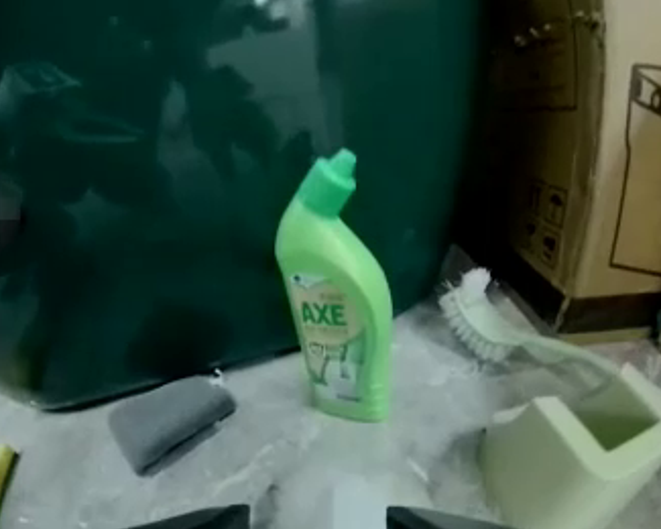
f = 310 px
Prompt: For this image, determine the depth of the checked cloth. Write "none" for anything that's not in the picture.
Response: none

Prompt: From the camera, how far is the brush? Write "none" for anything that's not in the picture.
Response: about 0.331 metres

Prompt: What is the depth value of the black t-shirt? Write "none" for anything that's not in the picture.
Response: none

